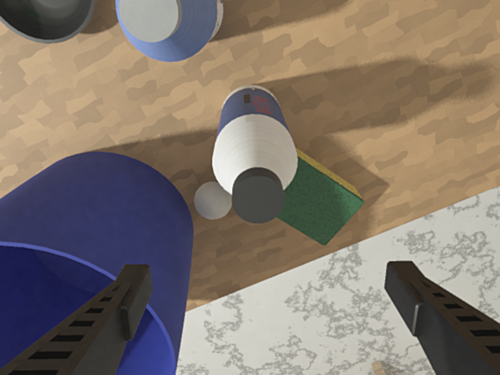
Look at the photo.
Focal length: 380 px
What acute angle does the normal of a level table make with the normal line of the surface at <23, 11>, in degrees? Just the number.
46

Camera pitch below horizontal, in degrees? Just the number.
65

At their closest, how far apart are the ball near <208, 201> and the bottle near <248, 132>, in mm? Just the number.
45

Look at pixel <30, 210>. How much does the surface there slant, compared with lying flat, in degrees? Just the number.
89

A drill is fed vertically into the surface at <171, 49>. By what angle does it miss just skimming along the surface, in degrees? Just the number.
29

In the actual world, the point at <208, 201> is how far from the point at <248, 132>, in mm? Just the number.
151

